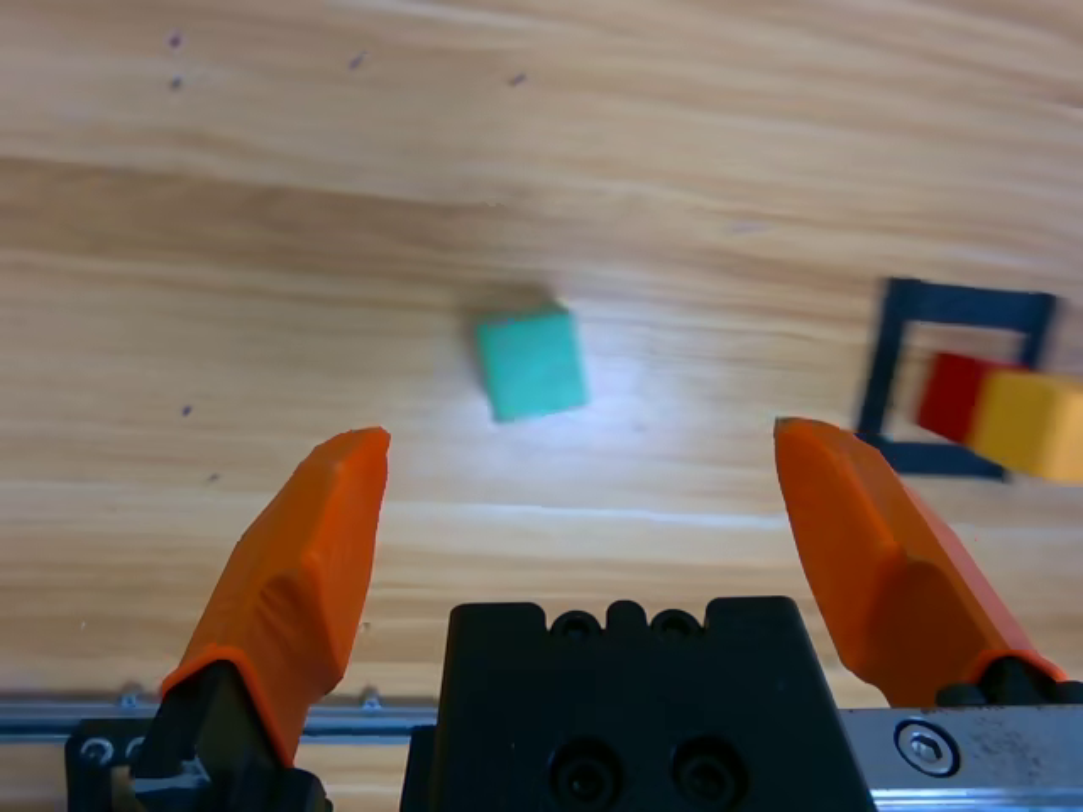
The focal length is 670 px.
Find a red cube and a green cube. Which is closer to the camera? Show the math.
Red cube: at (951, 395), depth ~ 32.4 cm
Green cube: at (530, 362), depth ~ 27.2 cm
Comparison: 27.2 < 32.4
Answer: green cube
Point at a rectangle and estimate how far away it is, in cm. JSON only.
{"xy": [890, 361], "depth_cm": 33.7}
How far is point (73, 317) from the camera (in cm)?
28.3
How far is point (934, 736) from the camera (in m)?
0.070
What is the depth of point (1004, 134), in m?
0.314
